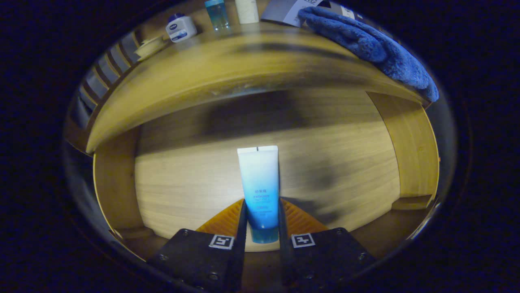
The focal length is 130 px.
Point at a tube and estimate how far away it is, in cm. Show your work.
Location: (260, 183)
Edge pixels: (244, 196), (279, 193)
Apparent size = √((279 - 244)² + (196 - 193)²) = 35 px
Real size ≈ 3.6 cm
Depth = focal length · real size / apparent size = 130 · 3.6 / 35 = 13.4 cm
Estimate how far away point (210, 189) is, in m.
0.162
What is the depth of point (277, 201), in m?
0.130
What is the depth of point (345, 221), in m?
0.142
